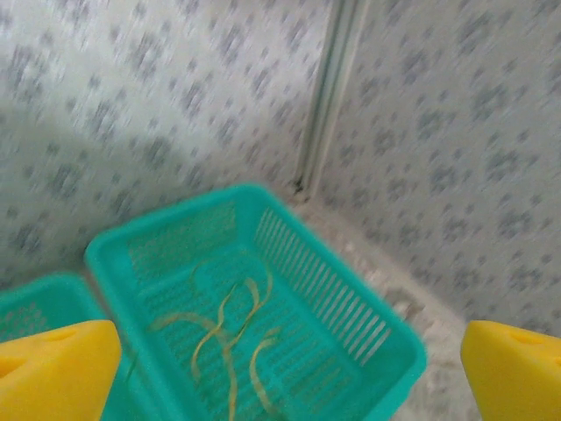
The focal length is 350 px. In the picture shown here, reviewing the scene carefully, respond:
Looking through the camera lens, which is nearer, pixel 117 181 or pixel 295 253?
pixel 117 181

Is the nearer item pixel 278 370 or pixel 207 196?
pixel 278 370

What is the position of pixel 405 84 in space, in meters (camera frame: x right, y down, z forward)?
(0.182, -0.190, 0.515)

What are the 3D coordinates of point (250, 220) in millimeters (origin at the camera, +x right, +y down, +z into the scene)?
(-55, 15, 554)

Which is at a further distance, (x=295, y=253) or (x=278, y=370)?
(x=295, y=253)

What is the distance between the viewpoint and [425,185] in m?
0.557

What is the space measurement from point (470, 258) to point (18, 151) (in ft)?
2.030

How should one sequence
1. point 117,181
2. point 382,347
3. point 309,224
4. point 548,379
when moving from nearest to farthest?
point 548,379 < point 382,347 < point 117,181 < point 309,224

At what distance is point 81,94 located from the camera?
35.6cm

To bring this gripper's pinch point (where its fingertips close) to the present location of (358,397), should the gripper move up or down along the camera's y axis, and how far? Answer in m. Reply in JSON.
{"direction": "down", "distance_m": 0.189}

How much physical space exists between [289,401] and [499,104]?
455 millimetres

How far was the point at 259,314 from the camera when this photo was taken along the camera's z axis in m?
0.493

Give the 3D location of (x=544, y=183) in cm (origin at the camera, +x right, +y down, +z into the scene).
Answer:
(33.0, -3.5, 43.1)

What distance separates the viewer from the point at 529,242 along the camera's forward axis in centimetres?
47.1

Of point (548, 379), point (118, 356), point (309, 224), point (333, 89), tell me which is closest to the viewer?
point (548, 379)

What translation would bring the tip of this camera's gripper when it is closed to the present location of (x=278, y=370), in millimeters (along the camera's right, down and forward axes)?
(-10, 170, 348)

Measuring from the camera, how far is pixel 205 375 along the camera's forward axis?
0.421m

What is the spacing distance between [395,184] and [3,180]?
0.545m

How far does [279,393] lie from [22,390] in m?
0.408

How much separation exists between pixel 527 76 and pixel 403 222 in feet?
0.952

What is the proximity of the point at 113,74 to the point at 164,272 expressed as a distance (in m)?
0.270

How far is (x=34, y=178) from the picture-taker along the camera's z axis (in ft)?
1.227

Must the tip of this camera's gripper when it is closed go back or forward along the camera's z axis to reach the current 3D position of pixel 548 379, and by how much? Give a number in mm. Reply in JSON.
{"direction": "back", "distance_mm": 29}

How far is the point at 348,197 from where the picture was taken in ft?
2.289

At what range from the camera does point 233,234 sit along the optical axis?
56.1cm

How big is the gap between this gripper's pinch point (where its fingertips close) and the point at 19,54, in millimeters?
361

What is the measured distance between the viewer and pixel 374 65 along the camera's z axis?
540 millimetres
